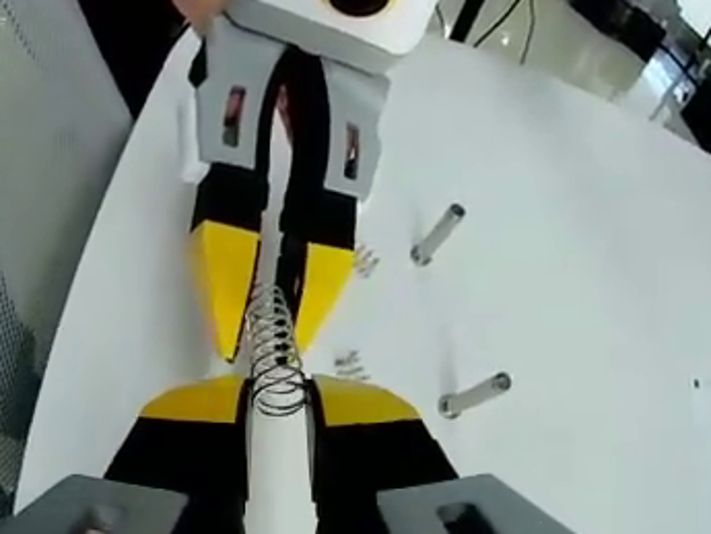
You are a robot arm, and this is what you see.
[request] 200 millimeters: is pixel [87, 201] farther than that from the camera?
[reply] yep
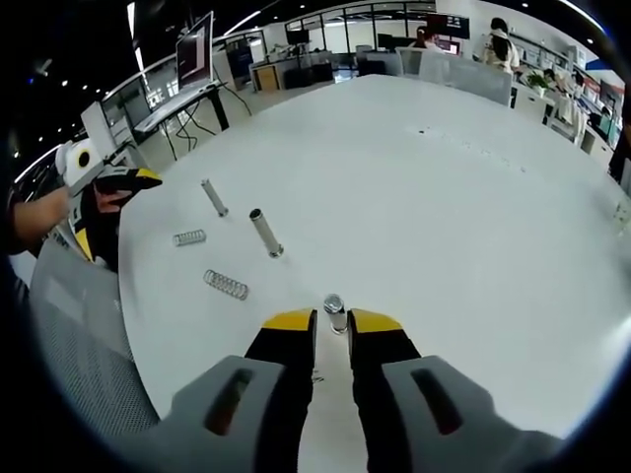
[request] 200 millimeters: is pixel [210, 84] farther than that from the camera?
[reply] yep
